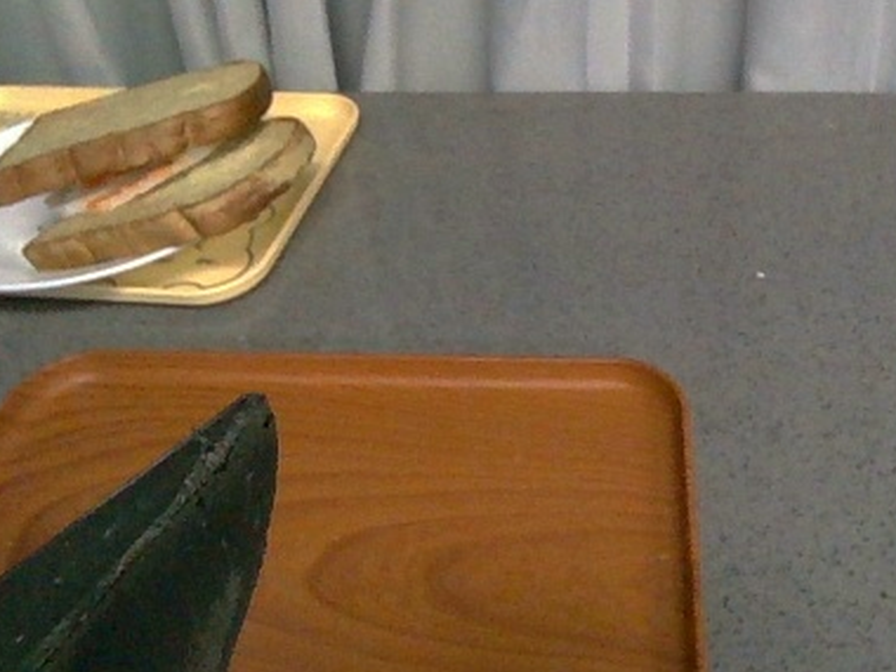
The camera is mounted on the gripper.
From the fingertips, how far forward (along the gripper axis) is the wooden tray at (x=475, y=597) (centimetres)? Approximately 15.3 centimetres.
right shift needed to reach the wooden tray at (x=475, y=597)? Nope
